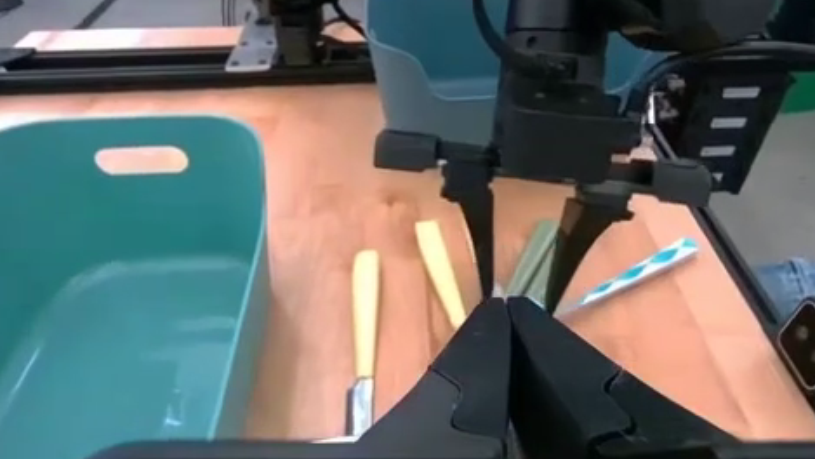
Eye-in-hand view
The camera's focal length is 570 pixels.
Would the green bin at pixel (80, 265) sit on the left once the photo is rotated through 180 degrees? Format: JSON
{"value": "no"}
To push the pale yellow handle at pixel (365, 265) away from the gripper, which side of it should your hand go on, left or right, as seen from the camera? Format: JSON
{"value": "right"}
